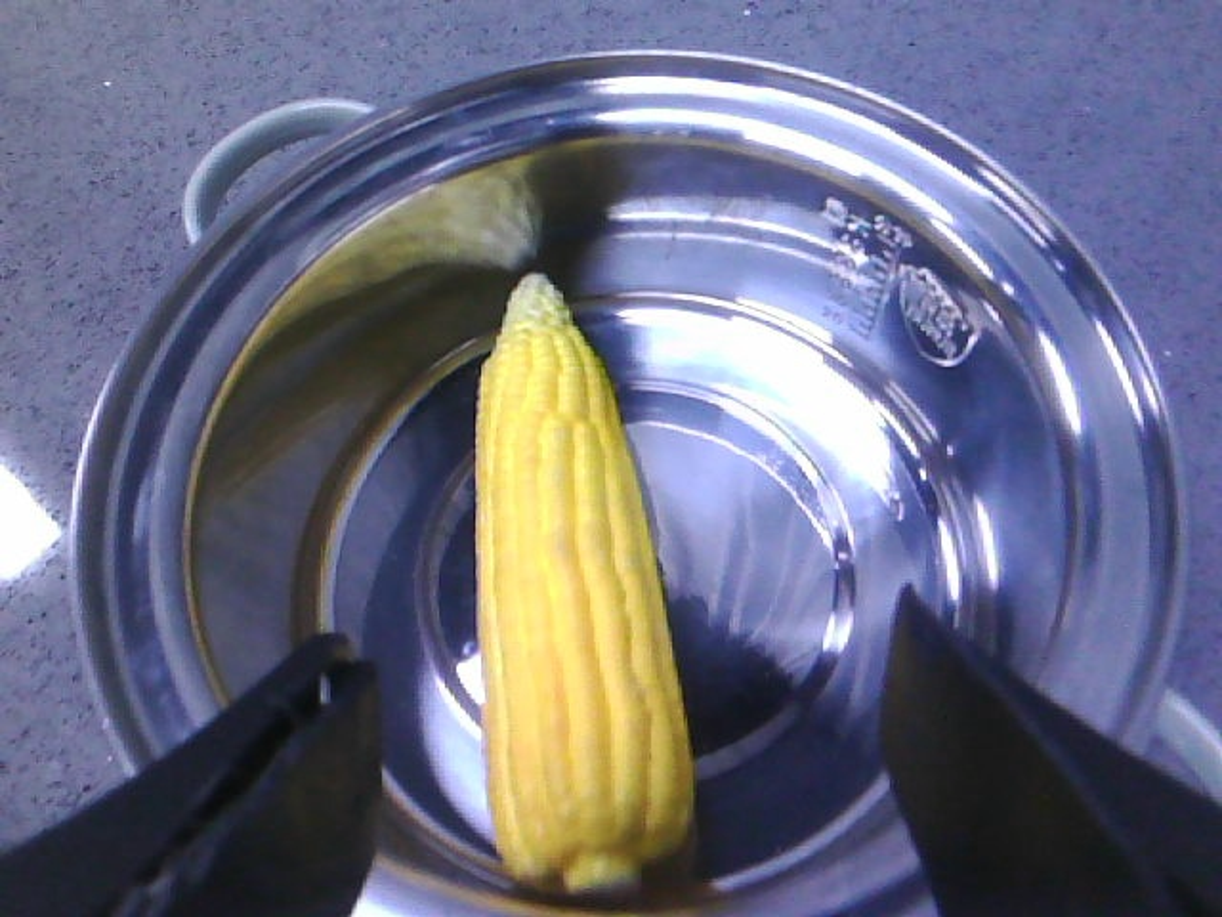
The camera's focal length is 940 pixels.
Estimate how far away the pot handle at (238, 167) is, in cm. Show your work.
Physical size ≈ 5.5 cm
Endpoints: (182, 210), (332, 98)
Size in pixels = √((332 − 182)² + (210 − 98)²) = 187 px
Distance = focal length × physical size / size in pixels = 940 × 5.5 / 187 = 27.6 cm
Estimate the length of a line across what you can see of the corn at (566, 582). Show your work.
Physical size ≈ 4.5 cm
Endpoints: (480, 589), (658, 575)
Size in pixels = √((658 − 480)² + (589 − 575)²) = 179 px
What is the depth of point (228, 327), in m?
0.234
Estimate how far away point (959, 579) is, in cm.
23.9
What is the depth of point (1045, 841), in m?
0.077
